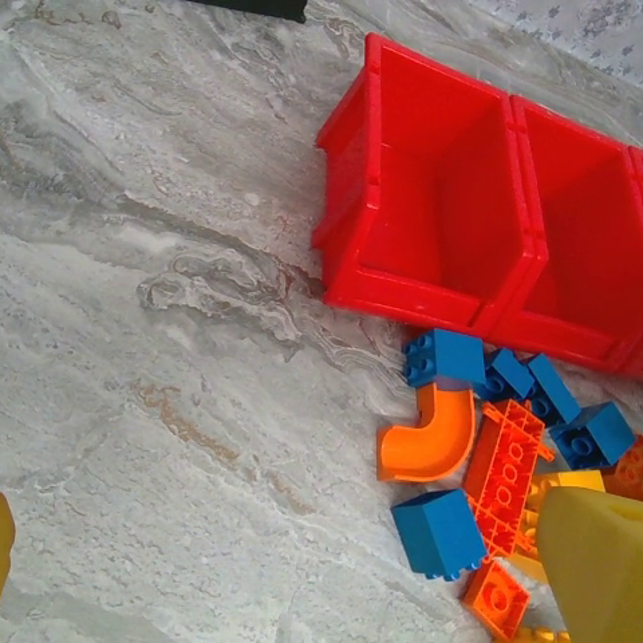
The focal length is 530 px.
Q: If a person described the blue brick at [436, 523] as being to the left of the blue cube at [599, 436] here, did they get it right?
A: Yes.
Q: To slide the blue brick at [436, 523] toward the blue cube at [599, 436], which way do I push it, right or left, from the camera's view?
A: Right.
